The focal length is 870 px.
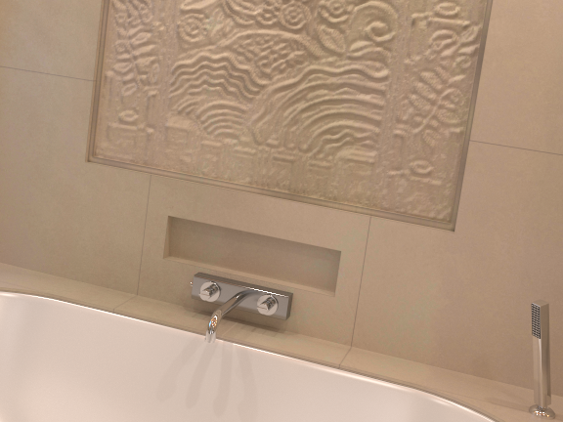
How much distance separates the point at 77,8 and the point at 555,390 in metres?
1.65

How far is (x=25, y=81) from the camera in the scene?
2532 mm

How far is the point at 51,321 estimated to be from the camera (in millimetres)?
2426

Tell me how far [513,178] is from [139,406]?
113cm

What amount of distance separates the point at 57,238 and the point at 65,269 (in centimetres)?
9

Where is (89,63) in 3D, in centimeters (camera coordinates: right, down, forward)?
(-56, -43, 246)

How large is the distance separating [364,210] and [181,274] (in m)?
0.56

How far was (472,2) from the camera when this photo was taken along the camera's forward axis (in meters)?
2.17

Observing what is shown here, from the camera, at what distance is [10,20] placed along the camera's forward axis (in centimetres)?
251

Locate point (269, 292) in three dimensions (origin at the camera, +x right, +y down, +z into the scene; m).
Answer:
(-0.03, 0.22, 2.38)

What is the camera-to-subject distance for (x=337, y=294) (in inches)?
93.1

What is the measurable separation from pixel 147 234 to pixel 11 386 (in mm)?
557

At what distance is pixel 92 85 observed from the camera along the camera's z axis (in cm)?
247

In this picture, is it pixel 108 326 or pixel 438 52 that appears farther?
pixel 108 326

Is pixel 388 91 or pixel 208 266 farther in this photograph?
pixel 208 266

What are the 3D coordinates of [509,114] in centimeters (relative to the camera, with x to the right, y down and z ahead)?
(56, -24, 217)

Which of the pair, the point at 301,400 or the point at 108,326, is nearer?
the point at 301,400

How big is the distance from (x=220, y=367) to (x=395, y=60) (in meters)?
0.92

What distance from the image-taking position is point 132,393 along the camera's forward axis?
2.33 metres

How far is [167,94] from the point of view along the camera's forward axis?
2.44 m

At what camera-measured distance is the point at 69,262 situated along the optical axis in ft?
8.48

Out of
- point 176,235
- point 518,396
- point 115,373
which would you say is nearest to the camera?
point 518,396

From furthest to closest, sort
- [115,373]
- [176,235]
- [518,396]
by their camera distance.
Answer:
[176,235] > [115,373] > [518,396]
